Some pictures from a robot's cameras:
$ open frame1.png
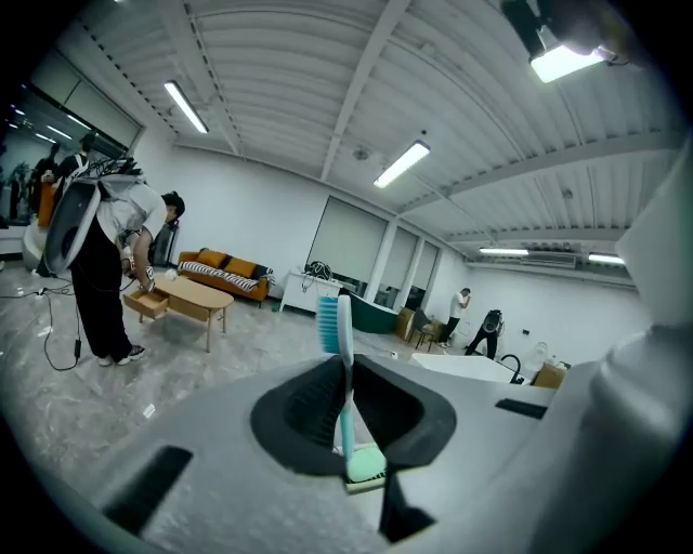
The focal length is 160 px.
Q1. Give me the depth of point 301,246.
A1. 3.42m

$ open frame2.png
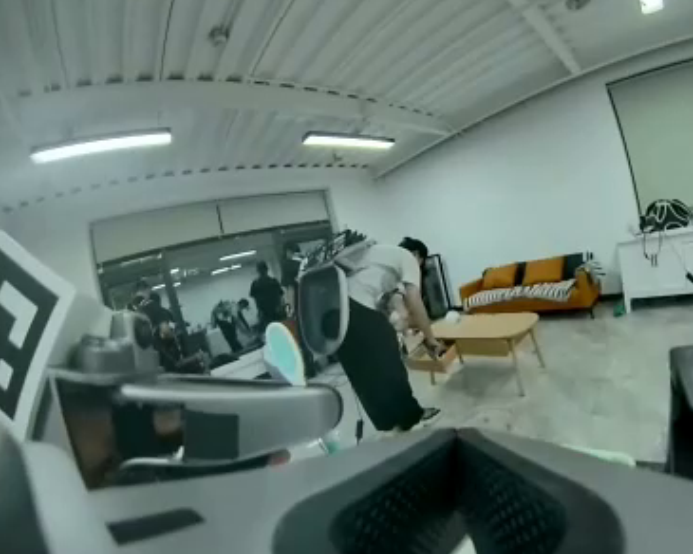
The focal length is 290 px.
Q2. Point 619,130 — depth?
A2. 2.03m

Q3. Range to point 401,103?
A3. 3.17m

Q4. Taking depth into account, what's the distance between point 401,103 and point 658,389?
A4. 3.75m

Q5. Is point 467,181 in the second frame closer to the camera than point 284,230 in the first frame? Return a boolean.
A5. false

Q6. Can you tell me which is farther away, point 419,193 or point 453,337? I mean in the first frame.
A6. point 453,337

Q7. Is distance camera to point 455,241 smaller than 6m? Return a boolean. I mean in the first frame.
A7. true

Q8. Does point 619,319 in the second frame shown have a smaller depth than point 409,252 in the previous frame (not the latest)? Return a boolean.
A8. true

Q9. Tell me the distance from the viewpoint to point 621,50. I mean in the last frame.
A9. 1.60m

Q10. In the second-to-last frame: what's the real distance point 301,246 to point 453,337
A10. 4.78m

